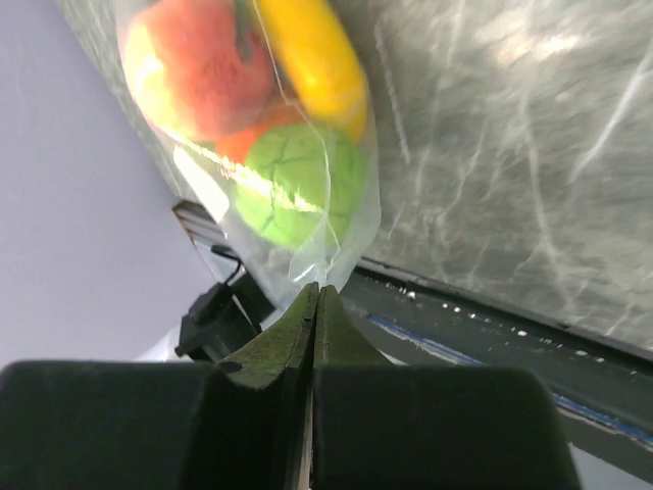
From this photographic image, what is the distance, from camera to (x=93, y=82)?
577mm

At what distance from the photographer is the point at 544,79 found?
0.175 metres

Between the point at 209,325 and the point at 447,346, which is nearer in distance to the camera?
the point at 447,346

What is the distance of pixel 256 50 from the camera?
7.59 inches

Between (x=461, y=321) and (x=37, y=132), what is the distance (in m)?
0.600

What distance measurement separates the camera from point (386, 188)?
0.962ft

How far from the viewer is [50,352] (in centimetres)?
61.7

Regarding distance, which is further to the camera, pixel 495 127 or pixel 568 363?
pixel 568 363

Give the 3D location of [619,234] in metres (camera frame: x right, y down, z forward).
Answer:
(0.140, -0.004, 0.194)

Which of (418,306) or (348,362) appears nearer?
(348,362)

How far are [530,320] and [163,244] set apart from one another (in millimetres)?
613

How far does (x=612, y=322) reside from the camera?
22.8cm

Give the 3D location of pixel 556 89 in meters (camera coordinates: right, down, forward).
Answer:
(0.097, -0.067, 0.174)

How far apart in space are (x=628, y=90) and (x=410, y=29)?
102 millimetres

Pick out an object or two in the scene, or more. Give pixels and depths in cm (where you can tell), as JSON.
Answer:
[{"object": "bag", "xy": [337, 254]}, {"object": "yellow banana", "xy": [310, 57], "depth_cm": 19.3}, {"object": "green fruit", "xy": [302, 183], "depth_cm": 18.9}]

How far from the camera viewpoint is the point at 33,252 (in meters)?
0.573

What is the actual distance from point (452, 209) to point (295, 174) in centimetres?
12.0

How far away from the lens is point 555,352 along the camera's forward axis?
0.274 m
